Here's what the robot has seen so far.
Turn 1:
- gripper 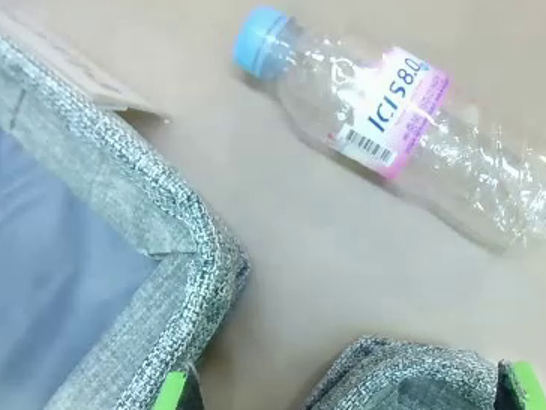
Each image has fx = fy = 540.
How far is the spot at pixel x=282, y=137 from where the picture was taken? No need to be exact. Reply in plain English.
About 27 cm from the camera.

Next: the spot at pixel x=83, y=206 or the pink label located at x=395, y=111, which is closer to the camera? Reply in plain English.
The nearer one is the pink label located at x=395, y=111.

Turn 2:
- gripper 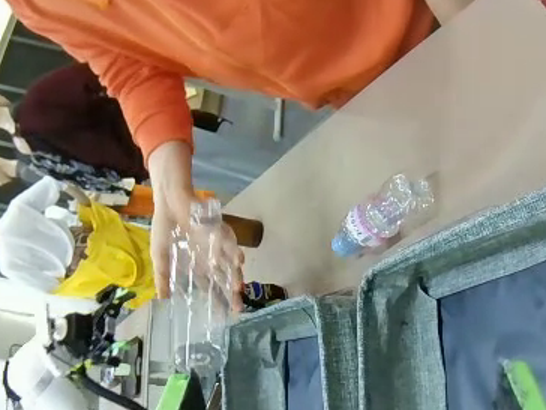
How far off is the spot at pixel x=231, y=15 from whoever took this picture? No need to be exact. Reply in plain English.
The spot at pixel x=231, y=15 sits about 70 cm away.

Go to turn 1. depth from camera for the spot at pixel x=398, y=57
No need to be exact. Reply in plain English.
The depth is 22 cm.

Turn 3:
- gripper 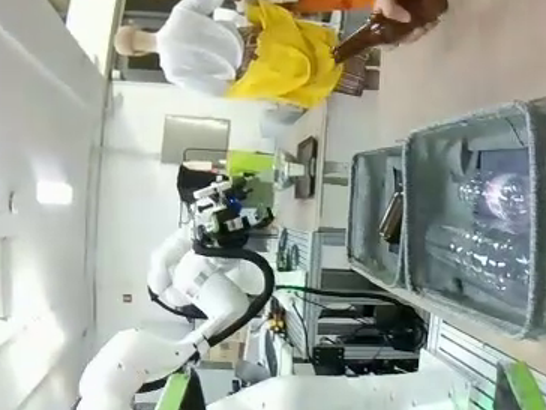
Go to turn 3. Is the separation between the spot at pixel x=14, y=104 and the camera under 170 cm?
No.

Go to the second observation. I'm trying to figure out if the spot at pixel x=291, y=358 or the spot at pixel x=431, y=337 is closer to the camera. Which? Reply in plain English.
Going with the spot at pixel x=431, y=337.

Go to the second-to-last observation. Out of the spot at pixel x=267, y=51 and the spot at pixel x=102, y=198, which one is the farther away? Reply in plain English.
The spot at pixel x=102, y=198, it's more distant.

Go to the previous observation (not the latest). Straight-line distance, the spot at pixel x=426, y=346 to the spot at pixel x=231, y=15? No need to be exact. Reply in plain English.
~49 cm

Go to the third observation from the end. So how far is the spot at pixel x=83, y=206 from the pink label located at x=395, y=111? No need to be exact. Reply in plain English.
Just about 15 cm.

